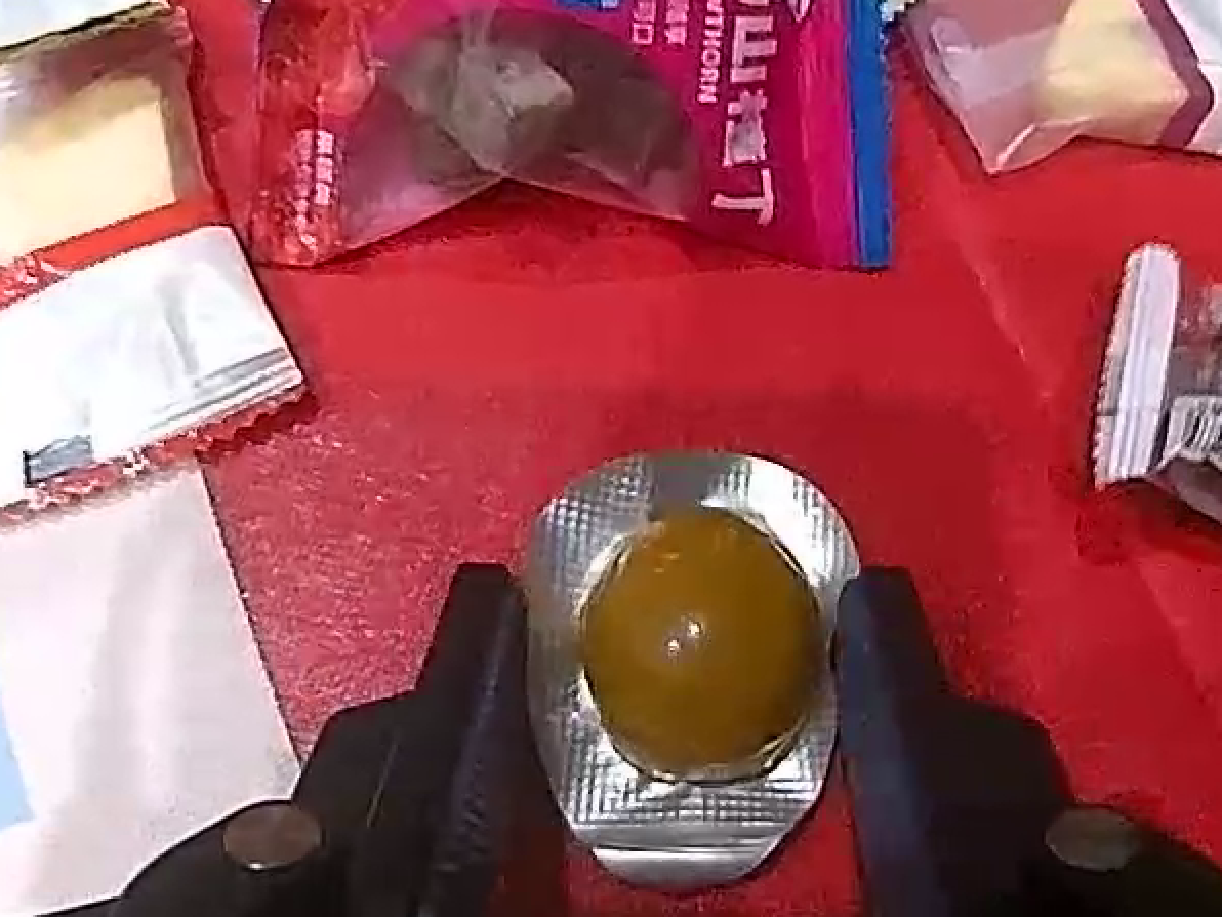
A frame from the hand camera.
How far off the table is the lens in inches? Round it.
5
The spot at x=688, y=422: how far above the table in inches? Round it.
0
